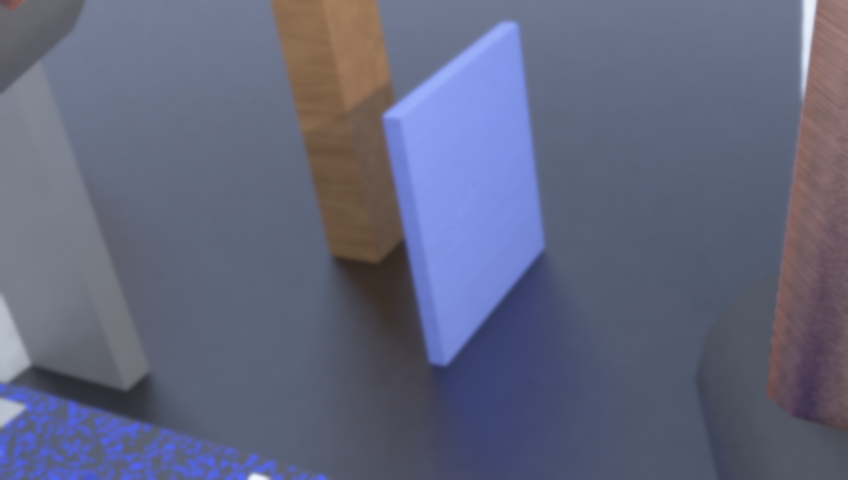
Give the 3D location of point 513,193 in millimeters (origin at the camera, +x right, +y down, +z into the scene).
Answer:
(181, -94, 2131)

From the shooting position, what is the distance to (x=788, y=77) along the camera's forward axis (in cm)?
288.3

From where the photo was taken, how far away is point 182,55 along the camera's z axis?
394.5cm

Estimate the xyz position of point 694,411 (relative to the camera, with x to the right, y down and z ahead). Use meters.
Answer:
(0.451, 0.286, 1.759)

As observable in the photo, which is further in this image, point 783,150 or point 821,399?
point 783,150

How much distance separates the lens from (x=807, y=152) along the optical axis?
0.255 m

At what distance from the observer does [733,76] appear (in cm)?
295.0

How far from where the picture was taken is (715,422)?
324mm

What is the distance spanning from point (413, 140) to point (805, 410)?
1.519m

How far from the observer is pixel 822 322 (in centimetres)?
26.1

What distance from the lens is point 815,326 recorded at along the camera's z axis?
0.263 metres

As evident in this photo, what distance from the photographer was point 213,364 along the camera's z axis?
211.0 cm

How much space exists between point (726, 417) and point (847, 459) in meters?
0.056

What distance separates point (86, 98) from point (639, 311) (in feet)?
7.815

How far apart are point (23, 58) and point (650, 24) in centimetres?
332.6

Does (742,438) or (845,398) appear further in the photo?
(742,438)

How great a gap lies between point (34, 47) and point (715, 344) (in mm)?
221

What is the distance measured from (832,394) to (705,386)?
0.077 metres

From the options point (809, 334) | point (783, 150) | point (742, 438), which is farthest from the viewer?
point (783, 150)

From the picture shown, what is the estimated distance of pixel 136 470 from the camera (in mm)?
675

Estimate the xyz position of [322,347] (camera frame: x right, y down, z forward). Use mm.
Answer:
(-202, 214, 2101)

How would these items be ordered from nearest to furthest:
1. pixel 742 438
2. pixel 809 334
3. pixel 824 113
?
pixel 824 113 < pixel 809 334 < pixel 742 438

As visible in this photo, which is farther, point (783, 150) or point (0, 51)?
point (783, 150)
